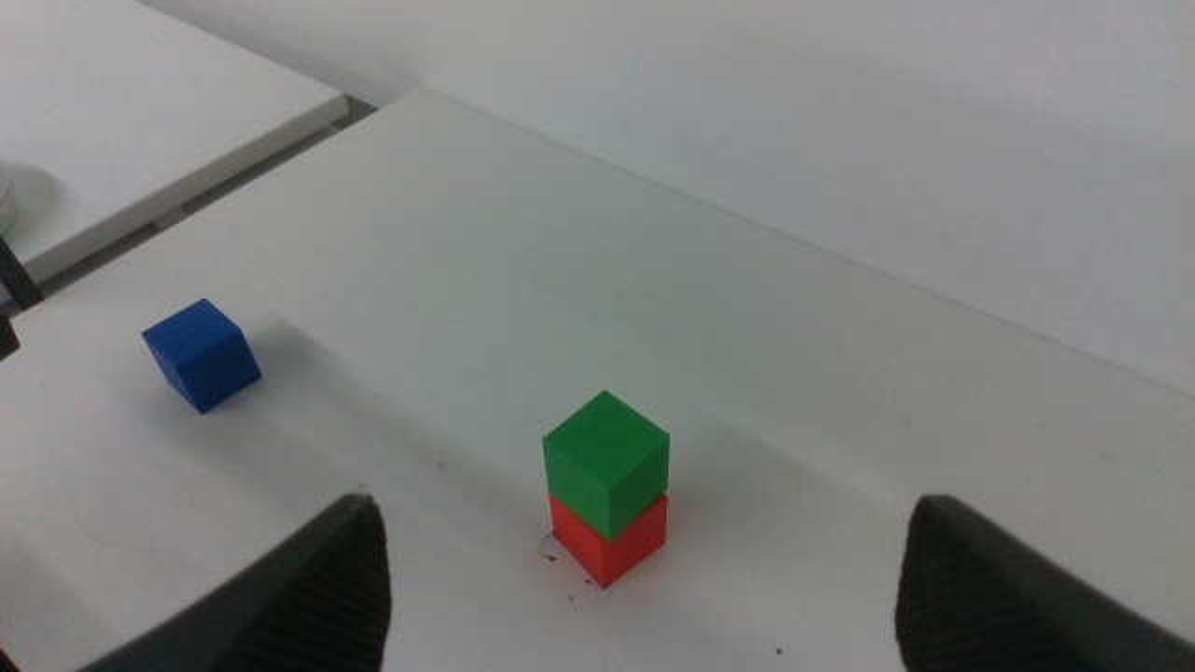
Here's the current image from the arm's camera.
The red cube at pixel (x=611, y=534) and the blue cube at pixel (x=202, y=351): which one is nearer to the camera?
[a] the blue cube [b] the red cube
b
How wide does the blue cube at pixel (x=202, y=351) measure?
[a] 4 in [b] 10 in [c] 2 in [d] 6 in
c
